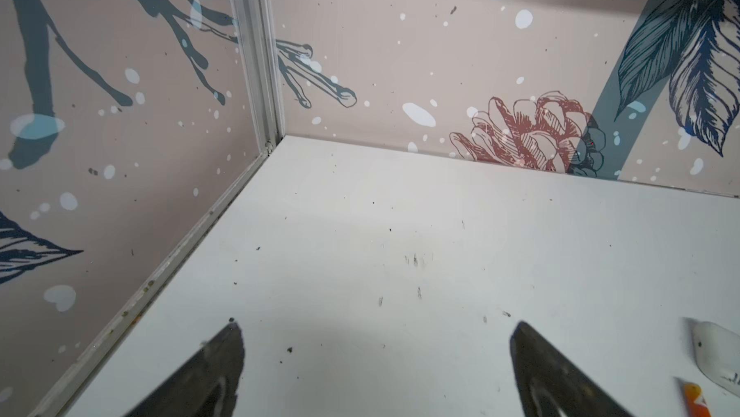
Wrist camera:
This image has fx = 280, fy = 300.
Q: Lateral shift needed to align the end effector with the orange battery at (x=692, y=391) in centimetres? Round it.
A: right 25 centimetres
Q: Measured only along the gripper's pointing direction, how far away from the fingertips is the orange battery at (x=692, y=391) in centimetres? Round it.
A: 6 centimetres
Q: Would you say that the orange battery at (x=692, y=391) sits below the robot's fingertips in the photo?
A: yes
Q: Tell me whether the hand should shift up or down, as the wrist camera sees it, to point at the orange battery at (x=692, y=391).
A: down
